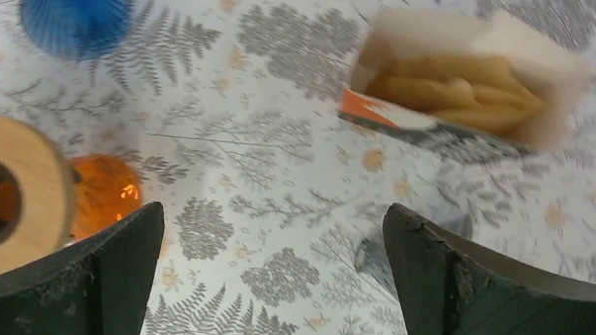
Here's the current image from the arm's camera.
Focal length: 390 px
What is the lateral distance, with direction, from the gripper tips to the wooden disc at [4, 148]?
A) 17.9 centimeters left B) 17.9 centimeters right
A
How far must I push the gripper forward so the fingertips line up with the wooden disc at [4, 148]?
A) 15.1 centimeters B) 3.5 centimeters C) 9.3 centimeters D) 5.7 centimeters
C
